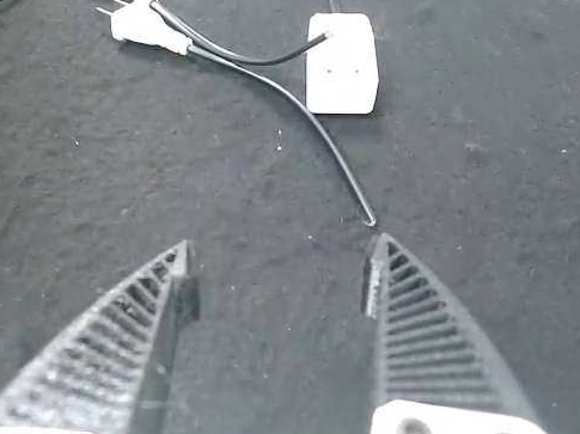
required jaw opening for the white socket block at [341, 67]: 30 millimeters
lens-to-white socket block at [341, 67] distance: 234 millimeters
